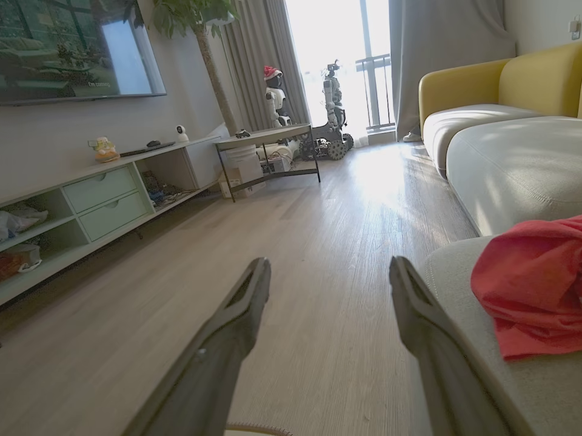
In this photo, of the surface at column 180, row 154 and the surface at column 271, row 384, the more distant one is the surface at column 180, row 154.
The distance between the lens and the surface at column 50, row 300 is 1.53 m.
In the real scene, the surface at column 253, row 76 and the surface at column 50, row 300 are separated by 3.02 m, point to point.
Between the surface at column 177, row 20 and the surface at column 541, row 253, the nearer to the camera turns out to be the surface at column 541, row 253.
